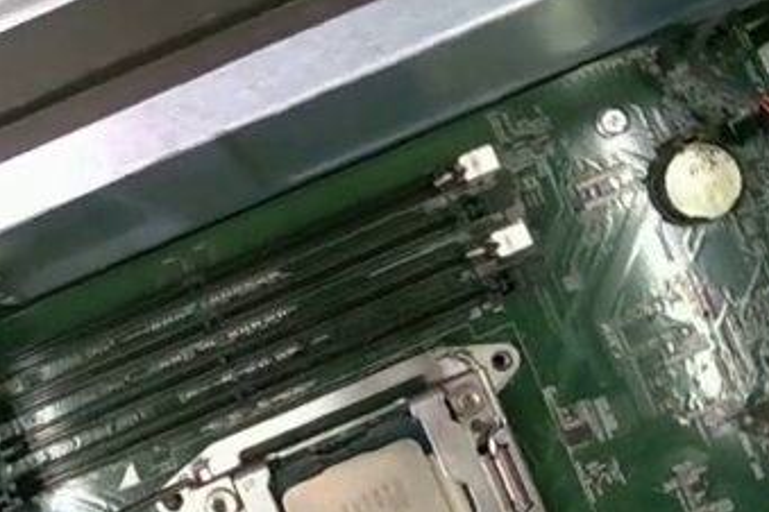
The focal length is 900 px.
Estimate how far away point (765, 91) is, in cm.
23.6
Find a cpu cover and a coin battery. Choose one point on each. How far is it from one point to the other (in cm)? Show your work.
Cpu cover: at (488, 476), depth ≈ 23.0 cm
Coin battery: at (699, 177), depth ≈ 23.2 cm
Gap across the image ≈ 9.4 cm
Depth gap = 23.2 − 23.0 = 0.2 cm
Straight-line distance = √(gap across the image² + depth gap²) = √(9.4² + 0.2²) = 9.4 cm
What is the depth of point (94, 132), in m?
0.090
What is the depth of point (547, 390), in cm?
23.7
